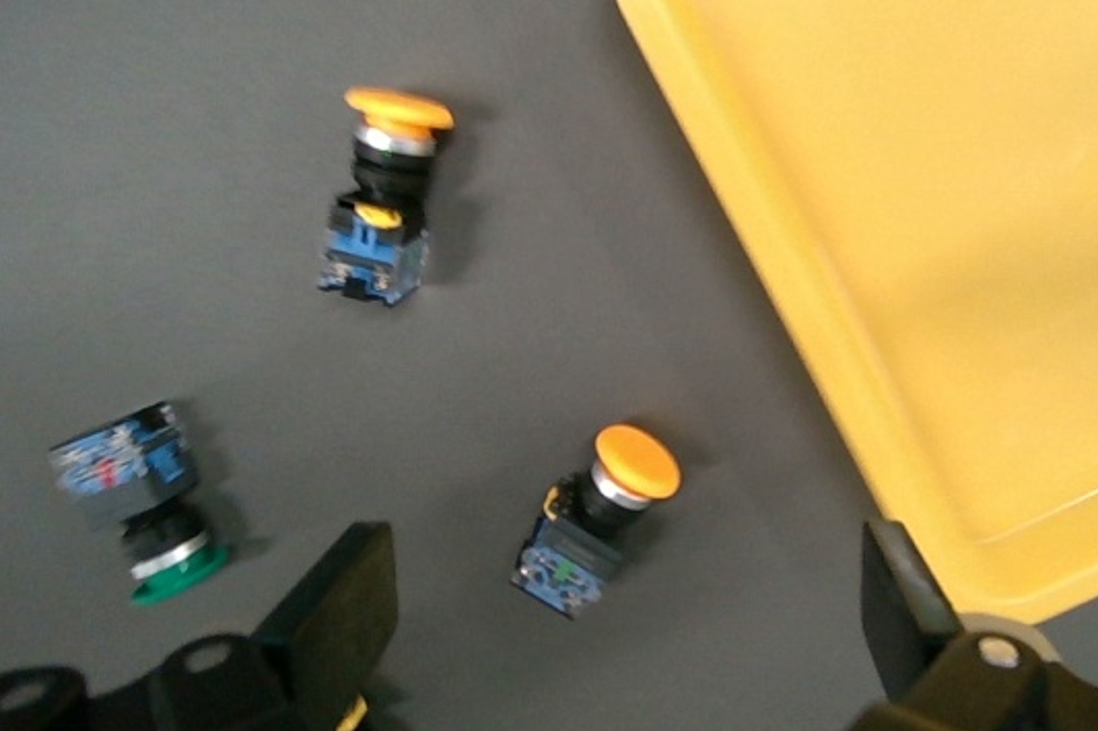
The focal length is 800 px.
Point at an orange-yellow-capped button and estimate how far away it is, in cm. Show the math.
Pixel: (639, 462)
Edge pixels: (604, 429), (669, 495)
Size in the image = sqrt((669 - 604)**2 + (495 - 429)**2) = 93 px
Actual size ~ 3.9 cm
Depth = focal length * actual size / size in the image = 800 * 3.9 / 93 = 33.5 cm
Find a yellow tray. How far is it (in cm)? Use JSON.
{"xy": [977, 29], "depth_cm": 30.8}
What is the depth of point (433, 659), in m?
0.376
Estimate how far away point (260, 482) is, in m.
0.357
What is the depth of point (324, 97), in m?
0.320
